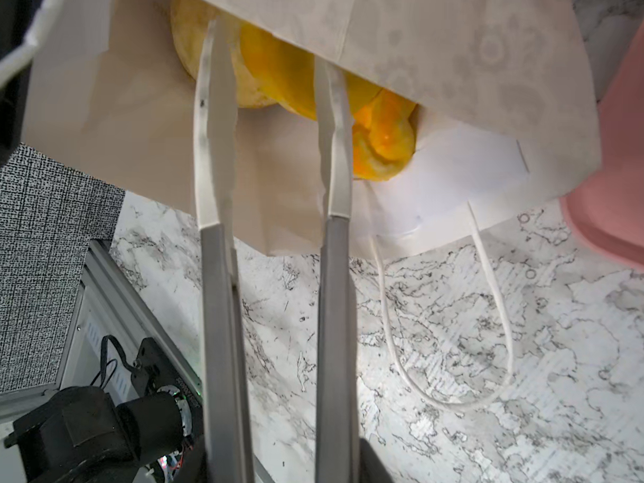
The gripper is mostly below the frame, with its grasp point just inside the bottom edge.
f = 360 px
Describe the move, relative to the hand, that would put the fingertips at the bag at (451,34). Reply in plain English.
About 2.3 in to the right, 3.8 in up and 3.0 in forward.
